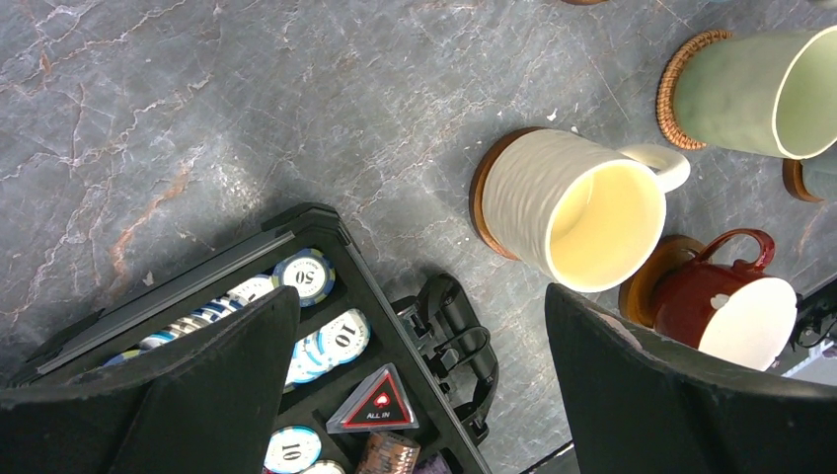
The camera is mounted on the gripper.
### From the tips of the fingers, how far forward along the approach axis is the cream-yellow ribbed mug located at (536, 199)?
4.2 in.

### What is the projected distance from the fingertips to the coaster located at (681, 140) along the approach direction?
8.8 in.

### In order to align with the red handle located at (757, 266), should the arm translate left or right?
Right.

### Follow the gripper's pointing line: does it get within 2 in of the poker chip case located at (309, 227)?
No.

### Could you work out how far sideways the hand has to go to line up with the pale green mug located at (757, 83)?
Right 9.0 in.

### How far is the coaster located at (681, 140) laterally from where the fingertips are?
Right 9.1 in.

### If the hand keeps moving straight where it points, how far until the fingertips are level with the poker chip case located at (309, 227)?
3.4 in.

